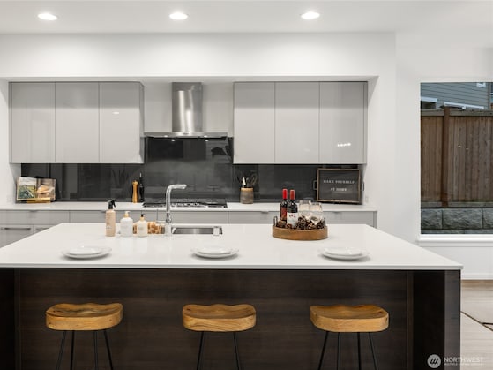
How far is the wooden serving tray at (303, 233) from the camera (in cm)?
278.1
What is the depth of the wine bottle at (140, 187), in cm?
523.4
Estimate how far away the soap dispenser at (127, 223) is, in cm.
287.1
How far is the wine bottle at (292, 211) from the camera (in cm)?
283.0
